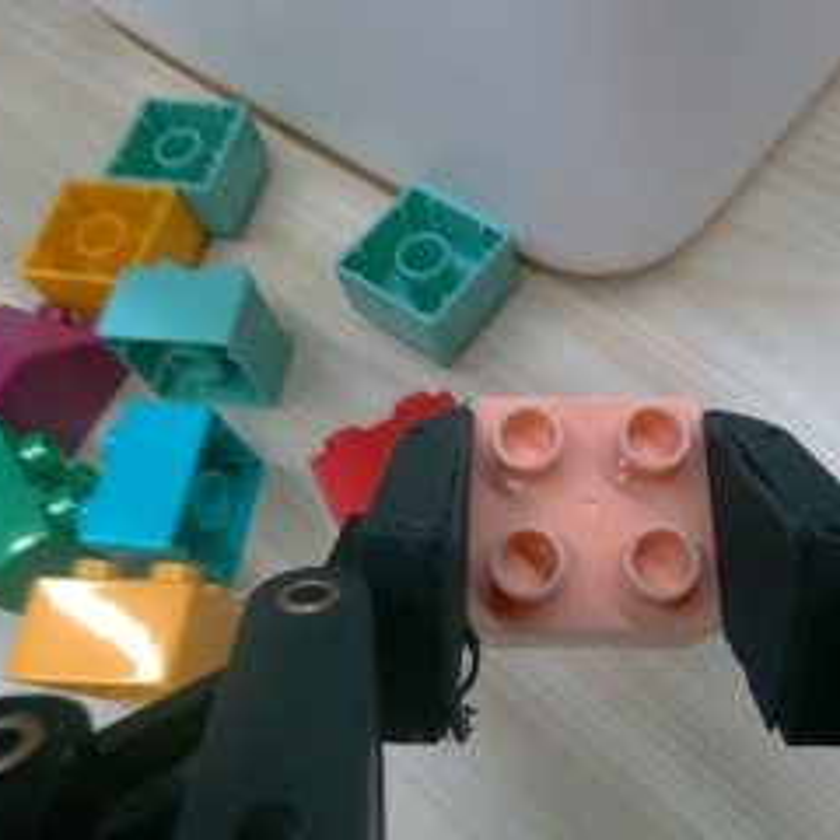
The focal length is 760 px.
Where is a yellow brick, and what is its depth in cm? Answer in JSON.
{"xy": [103, 243], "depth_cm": 19.9}
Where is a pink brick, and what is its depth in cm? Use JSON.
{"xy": [589, 523], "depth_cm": 9.8}
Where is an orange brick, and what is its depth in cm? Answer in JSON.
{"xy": [120, 631], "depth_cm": 13.6}
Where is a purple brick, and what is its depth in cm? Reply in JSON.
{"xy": [5, 369], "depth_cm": 16.5}
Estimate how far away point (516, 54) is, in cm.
13.8
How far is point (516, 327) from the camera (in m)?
0.198
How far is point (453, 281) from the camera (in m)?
0.187
